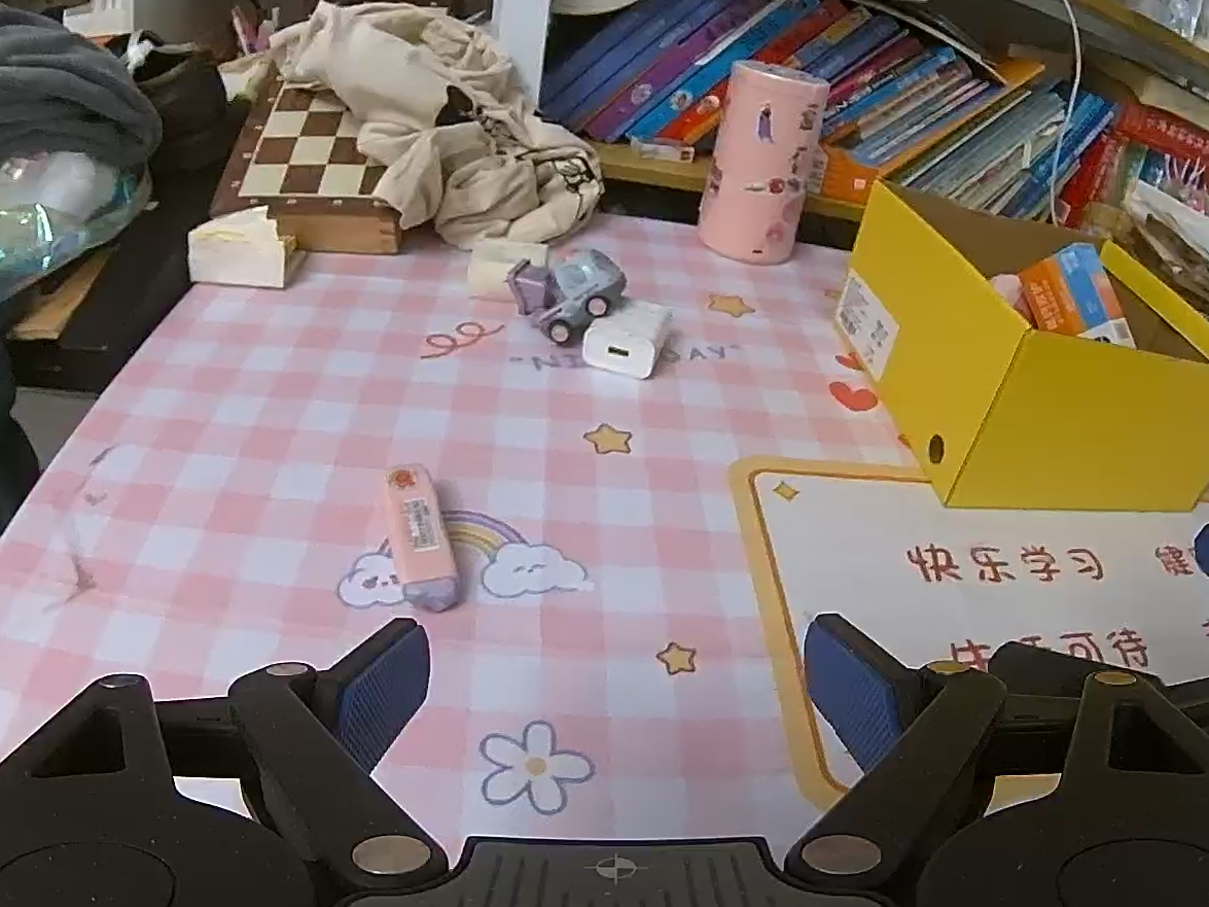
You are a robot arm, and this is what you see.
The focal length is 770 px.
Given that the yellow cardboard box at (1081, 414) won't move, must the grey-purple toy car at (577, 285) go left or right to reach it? Right.
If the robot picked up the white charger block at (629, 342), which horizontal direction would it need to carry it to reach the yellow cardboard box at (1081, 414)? Right.
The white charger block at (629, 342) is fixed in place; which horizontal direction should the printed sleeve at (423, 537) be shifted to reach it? Right.
